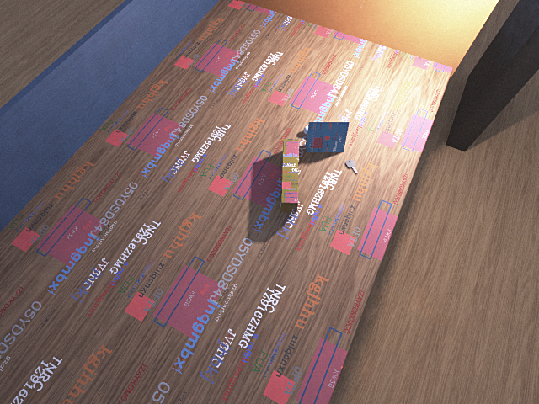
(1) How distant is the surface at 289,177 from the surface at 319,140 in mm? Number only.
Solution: 163
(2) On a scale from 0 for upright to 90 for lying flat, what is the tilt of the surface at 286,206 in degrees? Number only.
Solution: 1
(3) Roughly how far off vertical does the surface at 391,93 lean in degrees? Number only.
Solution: 90
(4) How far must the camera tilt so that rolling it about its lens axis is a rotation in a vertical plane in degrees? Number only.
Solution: 63
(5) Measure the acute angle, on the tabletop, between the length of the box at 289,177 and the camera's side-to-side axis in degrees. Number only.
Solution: 87
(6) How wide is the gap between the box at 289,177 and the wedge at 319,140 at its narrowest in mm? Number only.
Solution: 27
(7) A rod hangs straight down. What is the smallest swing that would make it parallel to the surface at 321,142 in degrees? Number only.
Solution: 18
